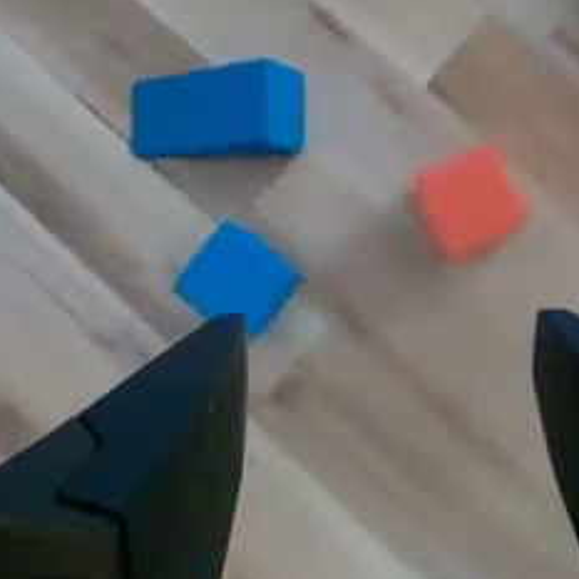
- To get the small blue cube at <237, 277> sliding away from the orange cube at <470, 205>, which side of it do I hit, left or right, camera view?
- right
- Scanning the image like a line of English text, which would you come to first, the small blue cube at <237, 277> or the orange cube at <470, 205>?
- the small blue cube
